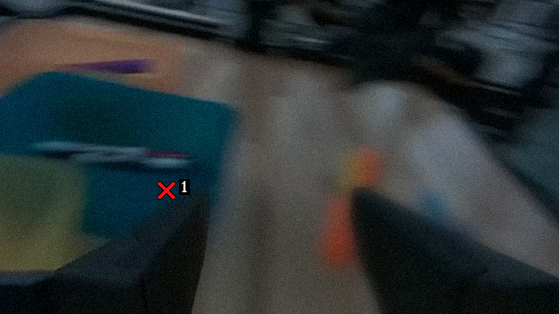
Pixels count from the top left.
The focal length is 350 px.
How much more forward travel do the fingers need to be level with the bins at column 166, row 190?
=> Approx. 0.106 m.
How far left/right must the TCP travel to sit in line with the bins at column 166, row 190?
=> About 0.068 m to the left.
